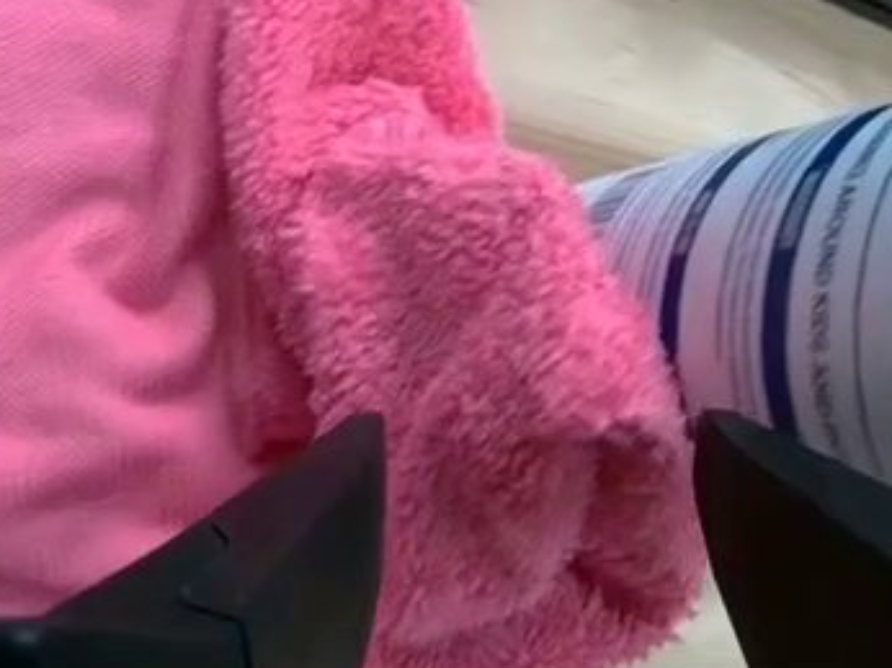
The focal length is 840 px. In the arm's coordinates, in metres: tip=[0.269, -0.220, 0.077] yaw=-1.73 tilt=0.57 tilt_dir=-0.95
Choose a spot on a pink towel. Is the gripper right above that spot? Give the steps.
Pink towel: at (125, 220)
Going straight down, the gripper lands at: (481, 427)
Offset right in the picture ~ -0.049 m
Offset up in the picture ~ 0.036 m
Picture right, in the arm's axes = (cos(yaw), sin(yaw)) = (cos(-1.73), sin(-1.73)) = (-0.159, -0.987)
Picture up, in the arm's axes = (-sin(yaw), cos(yaw)) = (0.987, -0.159)
Move = offset right * picture right + offset up * picture up = -0.049 * (-0.159, -0.987) + 0.036 * (0.987, -0.159) = (0.043, 0.043) m
New position = tip + move = (0.269, -0.220) + (0.043, 0.043) = (0.312, -0.177) m
Length of the move = sqrt(0.043**2 + 0.043**2) = 0.061 m
Lined up (within 0.02 m)? 0.061 >= 0.02, so no
